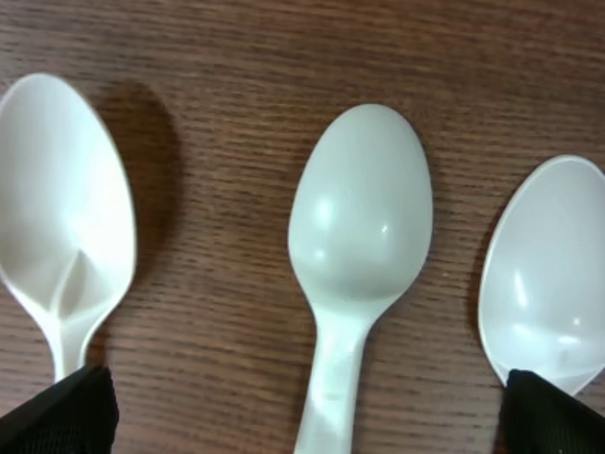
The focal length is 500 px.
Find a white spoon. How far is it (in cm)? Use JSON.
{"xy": [55, 197], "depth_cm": 11.6}
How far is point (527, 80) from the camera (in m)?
0.121
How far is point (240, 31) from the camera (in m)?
0.120
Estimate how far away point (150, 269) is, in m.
0.130
